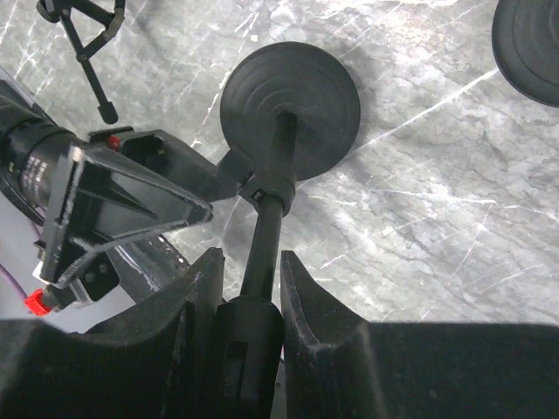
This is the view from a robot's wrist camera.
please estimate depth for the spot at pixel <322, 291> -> Approximately 9.8 cm.
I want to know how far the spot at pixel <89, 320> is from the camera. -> Approximately 58.2 cm.
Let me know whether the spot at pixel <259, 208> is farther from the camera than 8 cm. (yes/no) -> Yes.
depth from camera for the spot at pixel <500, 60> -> Approximately 25.8 cm.
